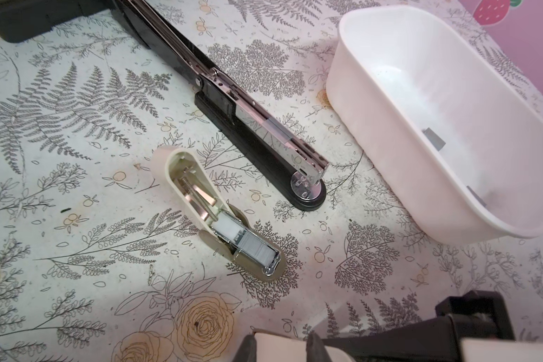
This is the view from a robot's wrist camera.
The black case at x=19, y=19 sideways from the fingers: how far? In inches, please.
8.8 to the left
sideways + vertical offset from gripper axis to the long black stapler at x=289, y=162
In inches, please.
0.3 to the right and 1.3 up
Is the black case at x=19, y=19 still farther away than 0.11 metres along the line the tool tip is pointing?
yes
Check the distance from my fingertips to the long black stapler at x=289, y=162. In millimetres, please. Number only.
137
